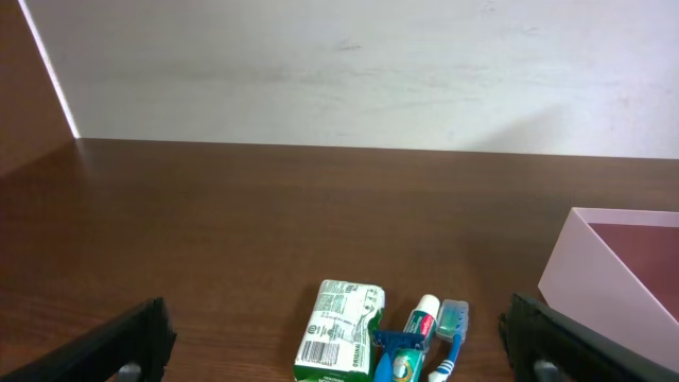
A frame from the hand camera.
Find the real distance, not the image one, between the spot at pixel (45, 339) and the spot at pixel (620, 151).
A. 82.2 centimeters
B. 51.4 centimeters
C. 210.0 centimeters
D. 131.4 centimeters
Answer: A
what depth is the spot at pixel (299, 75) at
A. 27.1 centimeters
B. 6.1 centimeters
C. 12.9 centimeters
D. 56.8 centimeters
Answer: D
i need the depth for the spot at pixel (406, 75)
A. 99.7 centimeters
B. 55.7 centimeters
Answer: B
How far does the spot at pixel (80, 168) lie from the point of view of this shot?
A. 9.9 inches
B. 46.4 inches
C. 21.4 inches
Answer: C
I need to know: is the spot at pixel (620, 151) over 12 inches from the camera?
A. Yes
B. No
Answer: A
